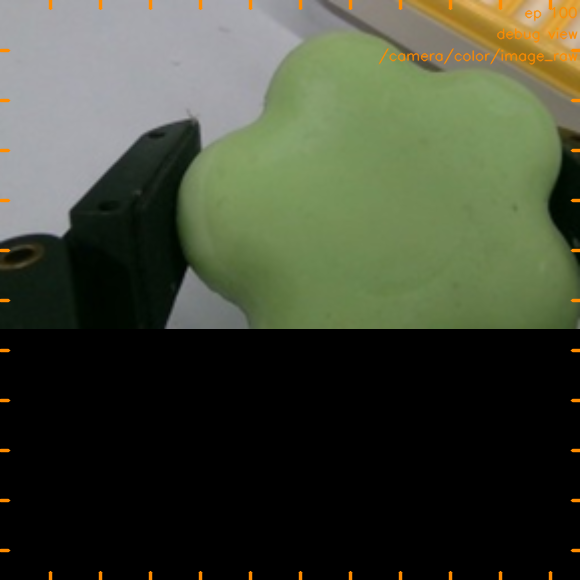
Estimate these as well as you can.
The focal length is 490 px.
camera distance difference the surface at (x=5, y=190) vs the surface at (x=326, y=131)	9.5 centimetres
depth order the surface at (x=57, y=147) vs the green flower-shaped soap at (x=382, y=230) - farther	the surface at (x=57, y=147)
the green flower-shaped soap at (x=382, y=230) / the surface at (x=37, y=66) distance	16.6 centimetres
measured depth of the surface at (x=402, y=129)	6.4 centimetres
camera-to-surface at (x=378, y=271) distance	6.1 centimetres
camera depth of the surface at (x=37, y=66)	18.3 centimetres
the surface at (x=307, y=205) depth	6.3 centimetres
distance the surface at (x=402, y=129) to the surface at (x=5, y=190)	14.3 centimetres
